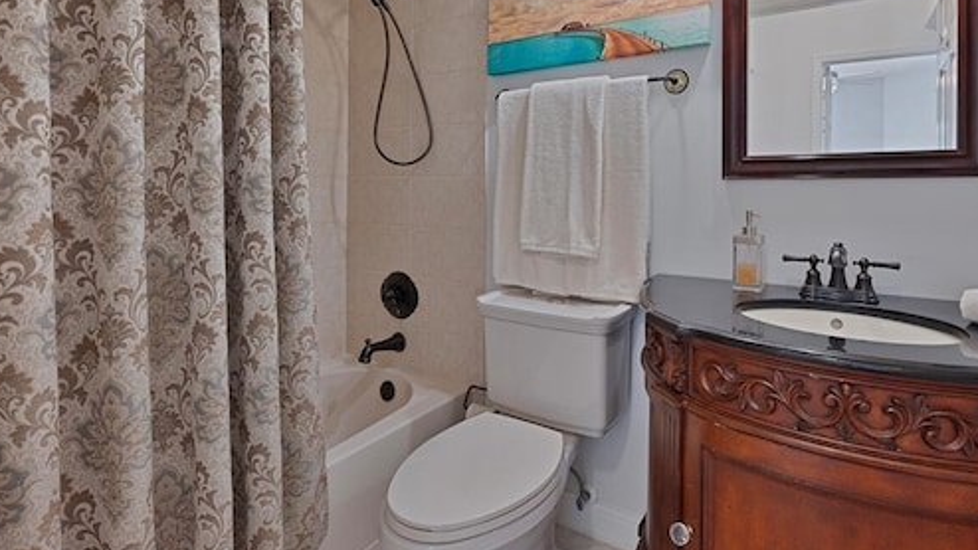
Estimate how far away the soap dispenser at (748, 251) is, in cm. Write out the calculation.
Edge pixels: (748, 210), (748, 291)
Real size ≈ 22.0 cm
Apparent size = 291 - 210 = 81 px
Focal length ≈ 510 px
Depth = focal length * real size / apparent size = 510 * 22.0 / 81 = 138.5 cm
